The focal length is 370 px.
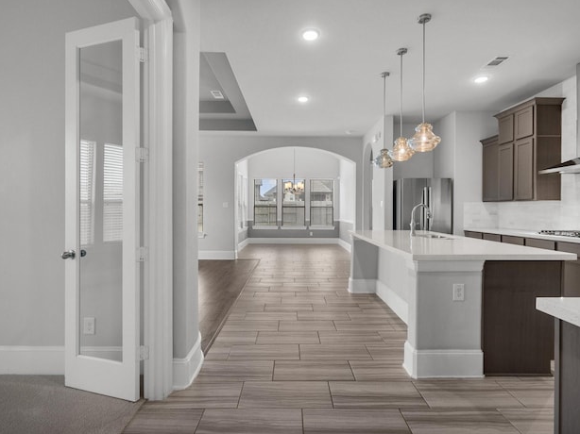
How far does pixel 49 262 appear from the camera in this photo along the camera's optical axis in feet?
8.69

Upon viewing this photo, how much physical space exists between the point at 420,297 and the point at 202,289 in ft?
11.6

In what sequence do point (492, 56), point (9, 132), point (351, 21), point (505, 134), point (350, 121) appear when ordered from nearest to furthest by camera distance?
point (9, 132), point (351, 21), point (492, 56), point (505, 134), point (350, 121)

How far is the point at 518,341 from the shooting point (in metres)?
2.54

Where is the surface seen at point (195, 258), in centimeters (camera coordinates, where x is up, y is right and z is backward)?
(-30, -67, -262)

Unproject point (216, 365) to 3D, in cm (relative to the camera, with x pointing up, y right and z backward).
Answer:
(-108, -53, -270)

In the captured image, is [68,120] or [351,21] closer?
[68,120]

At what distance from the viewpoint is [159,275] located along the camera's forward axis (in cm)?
220

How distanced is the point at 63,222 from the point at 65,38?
1.24 metres

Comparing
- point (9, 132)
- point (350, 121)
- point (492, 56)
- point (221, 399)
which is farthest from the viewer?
point (350, 121)

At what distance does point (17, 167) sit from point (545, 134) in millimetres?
5718

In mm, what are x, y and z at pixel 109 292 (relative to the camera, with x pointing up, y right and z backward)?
(-474, -1142, -2346)

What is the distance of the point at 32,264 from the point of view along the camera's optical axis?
2648 millimetres

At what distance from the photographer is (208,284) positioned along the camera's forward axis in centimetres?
561

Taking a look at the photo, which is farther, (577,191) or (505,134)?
(505,134)

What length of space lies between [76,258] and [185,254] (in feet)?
2.14

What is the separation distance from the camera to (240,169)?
1105cm

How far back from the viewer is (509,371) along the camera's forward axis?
2542mm

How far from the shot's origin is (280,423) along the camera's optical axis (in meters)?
1.97

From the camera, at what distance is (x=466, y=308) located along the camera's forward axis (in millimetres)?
2522

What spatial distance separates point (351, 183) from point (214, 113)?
4508 mm

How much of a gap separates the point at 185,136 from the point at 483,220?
552 cm

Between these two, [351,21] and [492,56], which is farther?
[492,56]
